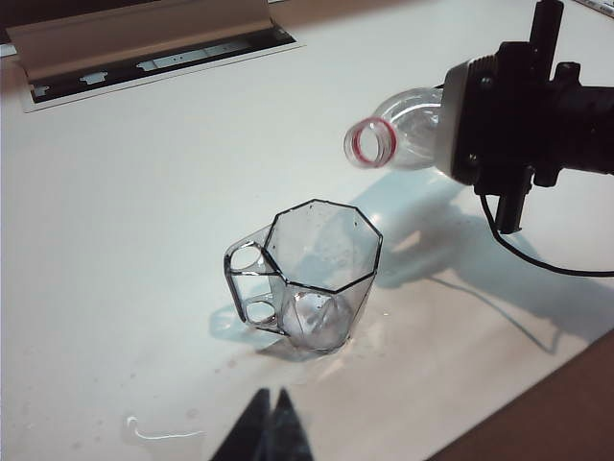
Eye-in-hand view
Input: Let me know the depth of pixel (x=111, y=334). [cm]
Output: 35.4
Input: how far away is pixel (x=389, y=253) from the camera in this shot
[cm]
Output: 42.2
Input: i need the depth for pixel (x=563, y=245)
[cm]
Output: 43.9
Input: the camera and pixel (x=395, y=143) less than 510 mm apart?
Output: Yep
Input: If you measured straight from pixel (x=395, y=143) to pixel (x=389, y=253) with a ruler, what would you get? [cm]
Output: 15.6
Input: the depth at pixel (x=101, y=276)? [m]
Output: 0.389
